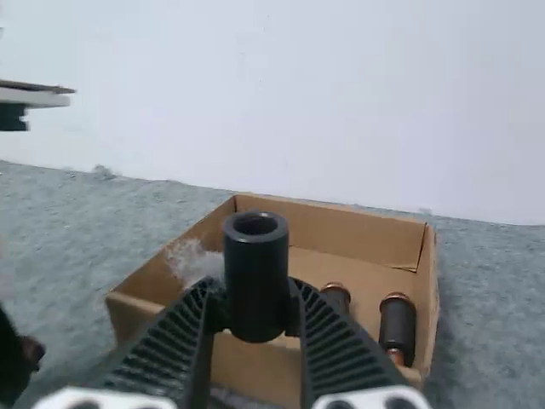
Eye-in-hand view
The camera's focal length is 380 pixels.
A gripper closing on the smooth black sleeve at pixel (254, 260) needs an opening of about 2 centimetres.
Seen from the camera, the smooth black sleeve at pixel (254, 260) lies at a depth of 10 centimetres.
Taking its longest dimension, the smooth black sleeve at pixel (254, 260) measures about 4 centimetres.
